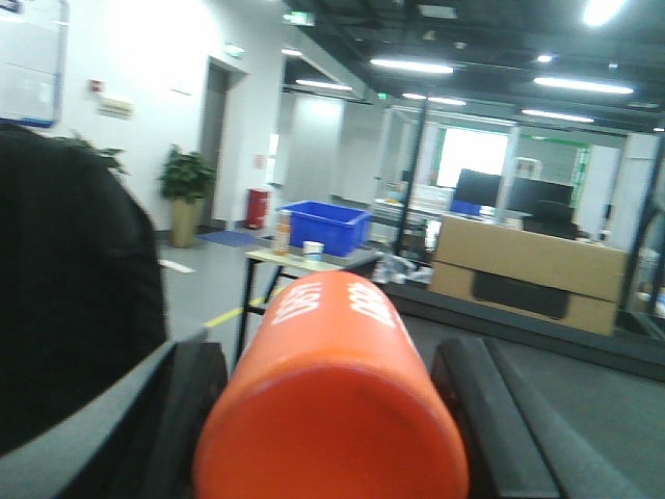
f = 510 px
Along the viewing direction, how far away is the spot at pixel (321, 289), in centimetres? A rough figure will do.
Depth: 13 cm.
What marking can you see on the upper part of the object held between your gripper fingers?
Blurry white lettering
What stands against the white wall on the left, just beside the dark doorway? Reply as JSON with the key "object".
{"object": "potted plant"}
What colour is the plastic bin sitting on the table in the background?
The plastic bin is blue.
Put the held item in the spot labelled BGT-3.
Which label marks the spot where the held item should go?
BGT-3
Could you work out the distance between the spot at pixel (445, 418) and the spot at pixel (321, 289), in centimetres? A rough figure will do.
The distance is about 5 cm.
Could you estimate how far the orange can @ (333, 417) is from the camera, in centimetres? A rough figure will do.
Its depth is about 8 cm.
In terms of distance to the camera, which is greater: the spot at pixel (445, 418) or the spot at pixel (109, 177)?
It's the spot at pixel (109, 177).
